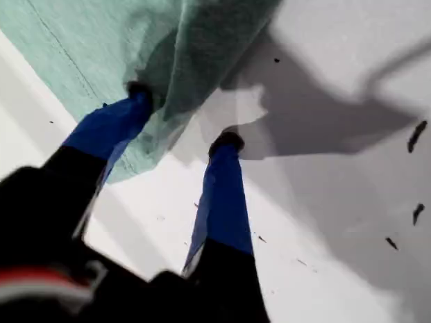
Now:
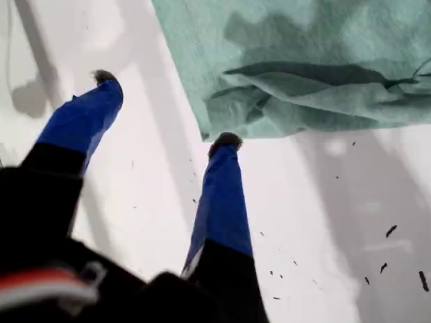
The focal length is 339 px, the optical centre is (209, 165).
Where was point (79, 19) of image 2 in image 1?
out of view
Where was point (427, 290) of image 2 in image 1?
out of view
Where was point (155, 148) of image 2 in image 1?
[9, 133]
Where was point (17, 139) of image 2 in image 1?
out of view
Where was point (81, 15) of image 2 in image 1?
out of view
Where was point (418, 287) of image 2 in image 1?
out of view
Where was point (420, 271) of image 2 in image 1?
out of view
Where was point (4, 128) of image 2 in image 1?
out of view
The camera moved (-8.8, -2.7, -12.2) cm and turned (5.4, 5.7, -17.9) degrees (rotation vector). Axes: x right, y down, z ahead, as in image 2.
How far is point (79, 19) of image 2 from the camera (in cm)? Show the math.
Same point in image 1: out of view, so can't triangulate
Depth: about 32.6 cm
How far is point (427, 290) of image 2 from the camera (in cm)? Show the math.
Same point in image 1: out of view, so can't triangulate
Depth: about 24.2 cm
